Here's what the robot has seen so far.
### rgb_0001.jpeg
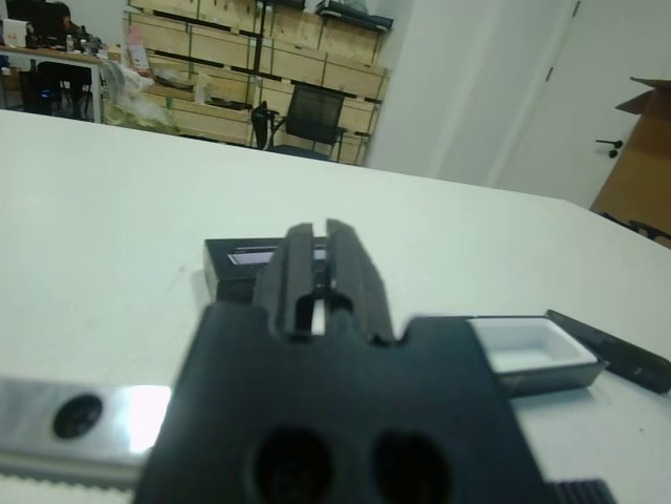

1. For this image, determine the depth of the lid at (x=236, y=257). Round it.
8 inches
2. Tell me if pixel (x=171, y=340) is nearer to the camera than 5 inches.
no
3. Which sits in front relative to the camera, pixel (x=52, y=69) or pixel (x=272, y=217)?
pixel (x=272, y=217)
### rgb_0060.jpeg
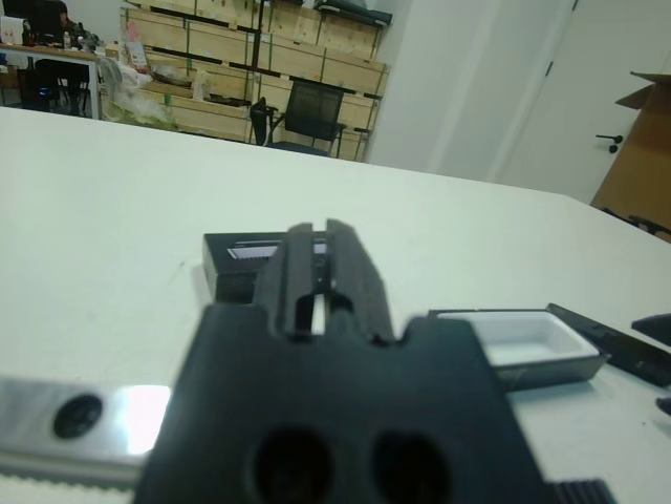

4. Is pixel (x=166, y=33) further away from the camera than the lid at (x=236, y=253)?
yes
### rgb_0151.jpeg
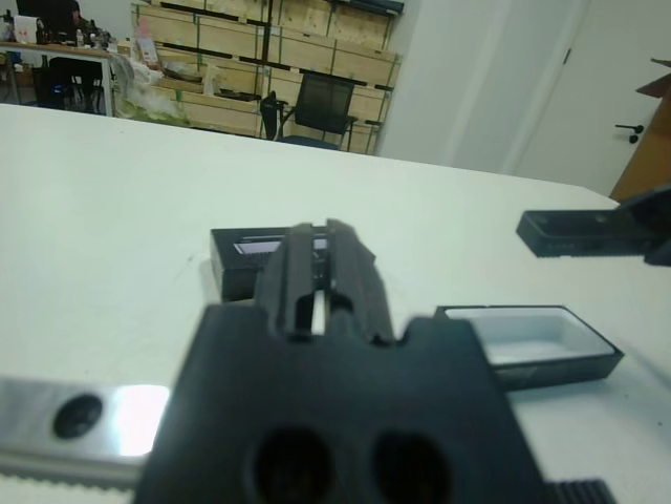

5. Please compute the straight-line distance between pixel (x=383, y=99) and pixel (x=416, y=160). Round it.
23 inches
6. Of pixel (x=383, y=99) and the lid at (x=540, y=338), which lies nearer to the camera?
the lid at (x=540, y=338)
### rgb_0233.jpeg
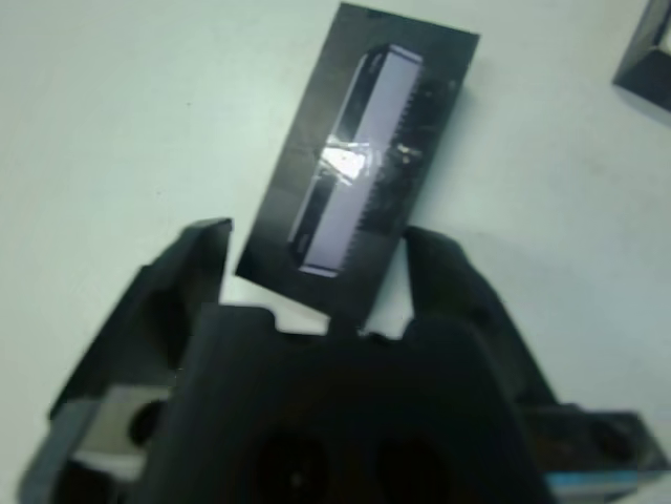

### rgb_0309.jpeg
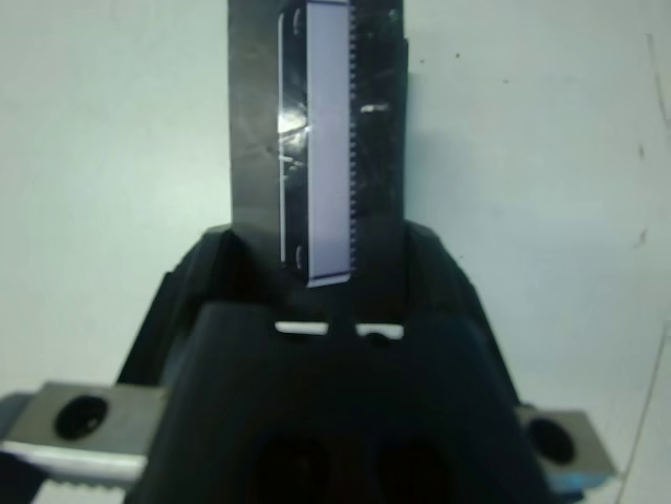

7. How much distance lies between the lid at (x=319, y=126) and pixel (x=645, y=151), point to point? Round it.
8 inches
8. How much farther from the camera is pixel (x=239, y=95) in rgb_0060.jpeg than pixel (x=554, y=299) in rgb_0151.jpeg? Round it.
94 inches
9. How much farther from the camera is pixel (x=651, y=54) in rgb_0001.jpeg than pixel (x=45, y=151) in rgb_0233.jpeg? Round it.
67 inches
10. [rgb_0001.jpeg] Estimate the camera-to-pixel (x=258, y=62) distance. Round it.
97 inches
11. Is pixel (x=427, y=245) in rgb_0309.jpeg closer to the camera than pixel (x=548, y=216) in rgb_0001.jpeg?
yes
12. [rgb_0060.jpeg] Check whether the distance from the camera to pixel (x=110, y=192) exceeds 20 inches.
no
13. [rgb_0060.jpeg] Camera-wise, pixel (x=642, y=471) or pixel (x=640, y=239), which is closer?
pixel (x=642, y=471)
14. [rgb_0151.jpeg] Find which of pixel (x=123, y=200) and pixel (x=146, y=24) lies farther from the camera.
pixel (x=146, y=24)
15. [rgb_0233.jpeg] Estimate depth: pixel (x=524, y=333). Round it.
5 inches
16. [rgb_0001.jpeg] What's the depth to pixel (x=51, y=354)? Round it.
6 inches
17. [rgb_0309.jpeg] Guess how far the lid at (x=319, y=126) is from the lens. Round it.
4 inches
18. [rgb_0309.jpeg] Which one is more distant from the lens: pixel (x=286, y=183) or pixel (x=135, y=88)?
pixel (x=135, y=88)
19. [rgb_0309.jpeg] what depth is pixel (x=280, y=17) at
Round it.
3 inches
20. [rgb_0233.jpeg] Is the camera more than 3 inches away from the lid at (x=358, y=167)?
yes
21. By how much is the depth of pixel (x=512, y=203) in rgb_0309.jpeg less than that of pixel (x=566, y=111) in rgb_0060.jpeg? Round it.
87 inches
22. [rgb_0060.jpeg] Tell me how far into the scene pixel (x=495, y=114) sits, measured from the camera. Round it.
105 inches
